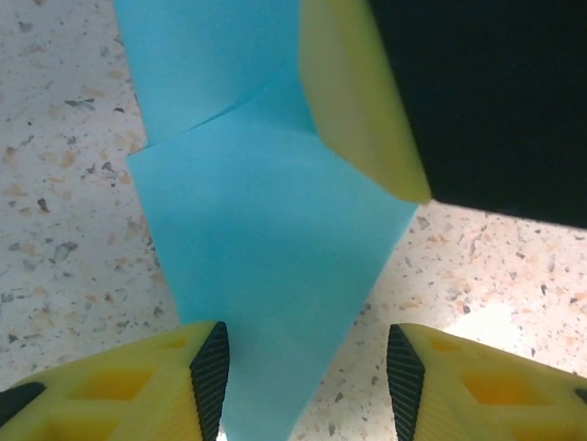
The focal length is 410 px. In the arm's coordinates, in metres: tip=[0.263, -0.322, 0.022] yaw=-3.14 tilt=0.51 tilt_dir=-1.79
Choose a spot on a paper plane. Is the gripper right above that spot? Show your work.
Paper plane: pixel (265, 224)
Where the gripper would land: (303, 327)
Gap right in the image ≈ -0.010 m
Gap up in the image ≈ 0.026 m
Image right, in the arm's axes = (cos(yaw), sin(yaw)) = (cos(-3.14), sin(-3.14)) = (-1.000, -0.002)
Image up, in the arm's axes = (-sin(yaw), cos(yaw)) = (0.002, -1.000)
Move = gap right × image right + gap up × image up = -0.010 × (-1.000, -0.002) + 0.026 × (0.002, -1.000) = (0.010, -0.026) m
Goal = tip + move = (0.263, -0.322) + (0.010, -0.026) = (0.273, -0.348) m
Length of the move = √(0.010² + (-0.026)²) = 0.028 m
Lined up (within 0.02 m)? 0.028 ≥ 0.02, so no
